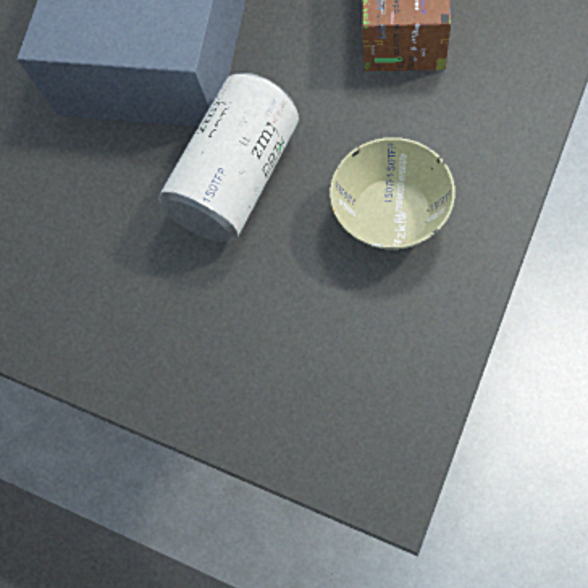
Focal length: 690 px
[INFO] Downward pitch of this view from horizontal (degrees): 68 degrees
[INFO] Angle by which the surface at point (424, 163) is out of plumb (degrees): 24 degrees
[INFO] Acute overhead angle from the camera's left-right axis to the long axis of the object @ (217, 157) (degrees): 65 degrees
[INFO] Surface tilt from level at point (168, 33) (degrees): 0 degrees
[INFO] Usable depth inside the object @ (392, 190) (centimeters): 3.4 cm
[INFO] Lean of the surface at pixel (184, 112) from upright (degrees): 0 degrees
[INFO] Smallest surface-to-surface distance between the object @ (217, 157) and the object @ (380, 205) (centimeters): 5.1 cm
